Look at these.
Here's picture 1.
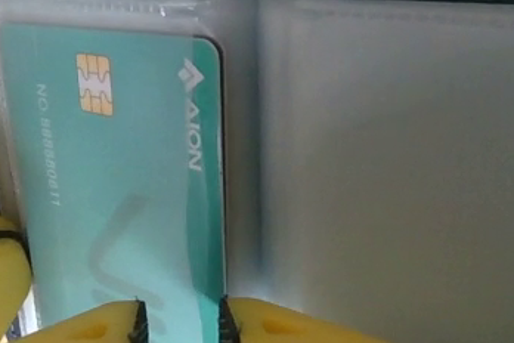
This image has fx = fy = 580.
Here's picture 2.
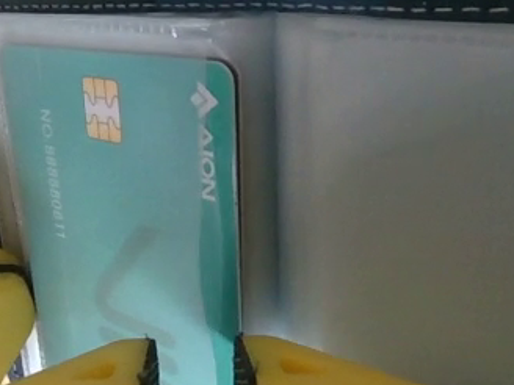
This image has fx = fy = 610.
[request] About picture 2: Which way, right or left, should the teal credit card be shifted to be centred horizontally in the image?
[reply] Right.
